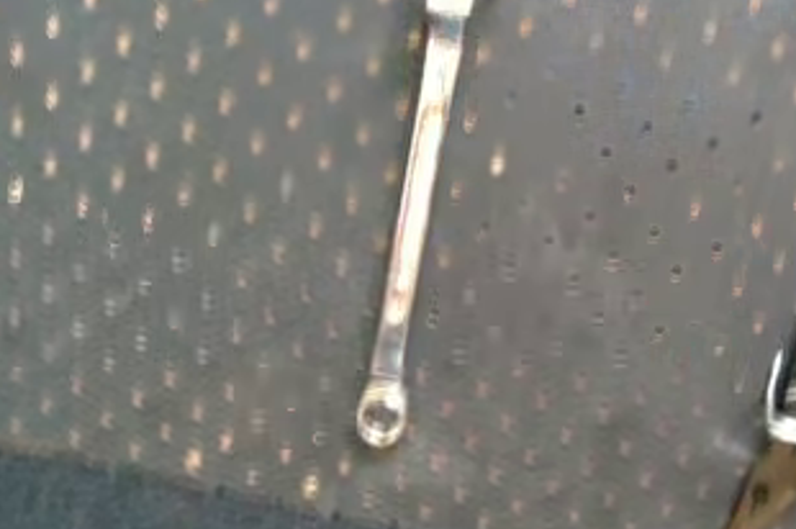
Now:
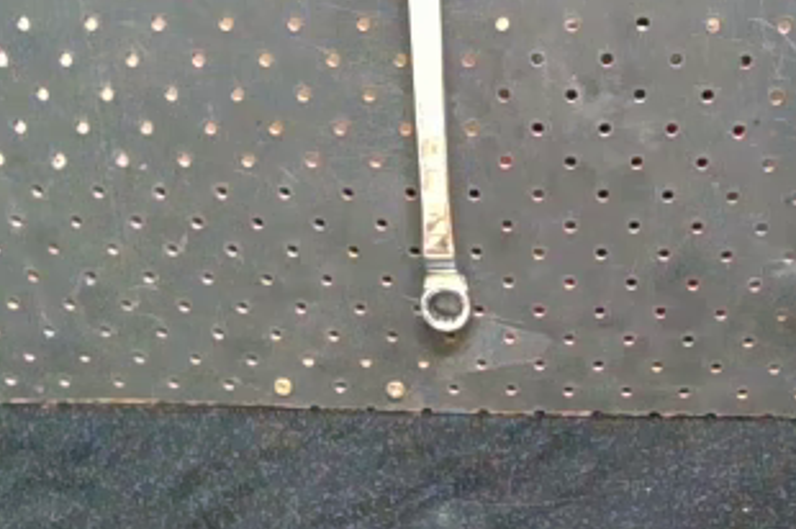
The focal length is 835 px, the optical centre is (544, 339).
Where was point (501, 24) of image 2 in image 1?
[496, 165]
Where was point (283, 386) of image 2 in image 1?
[193, 464]
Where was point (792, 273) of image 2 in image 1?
[720, 452]
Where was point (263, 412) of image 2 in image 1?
[164, 486]
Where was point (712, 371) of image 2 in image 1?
out of view
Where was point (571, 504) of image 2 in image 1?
out of view
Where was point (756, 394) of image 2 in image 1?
out of view
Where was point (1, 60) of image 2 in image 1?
out of view
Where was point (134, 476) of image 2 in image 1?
out of view
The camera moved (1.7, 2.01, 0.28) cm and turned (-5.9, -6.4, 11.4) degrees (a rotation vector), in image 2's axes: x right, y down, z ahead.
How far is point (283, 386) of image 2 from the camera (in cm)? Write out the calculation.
In image 1: (193, 464)
Lens distortion: small
With the camera's turn undone = (193, 464) rotated by (5.9, 6.4, -11.4) degrees = (323, 429)
Shift in y = 429 − 386 = 43 px
Pixels from centre = 429 − 339 = 90 px
Depth = (focal length × move down − pixels from centre × move ahead) ÷ shift = (835 × 2.01 − 90 × 0.28) ÷ 43 = (1678.35 − 25.2) ÷ 43 = 1653.15 ÷ 43 = 38.4 cm
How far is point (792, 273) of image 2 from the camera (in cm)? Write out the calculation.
In image 1: (720, 452)
Lens distortion: small
With the camera's turn undone = (720, 452) rotated by (5.9, 6.4, -11.4) degrees = (829, 321)
Shift in y = 321 − 273 = 48 px
Pixels from centre = 321 − 339 = -18 px
Depth = (focal length × move down − pixels from centre × move ahead) ÷ shift = (835 × 2.01 − (-18) × 0.28) ÷ 48 = (1678.35 − (-5.04)) ÷ 48 = 1683.39 ÷ 48 = 35.1 cm
